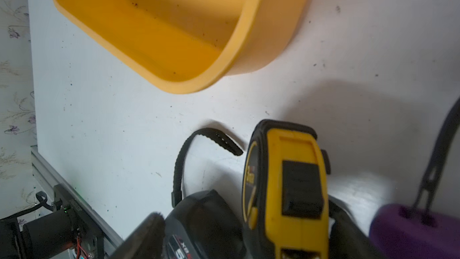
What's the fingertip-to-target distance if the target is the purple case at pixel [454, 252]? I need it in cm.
Roughly 7.7 cm
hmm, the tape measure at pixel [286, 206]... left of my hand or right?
Right
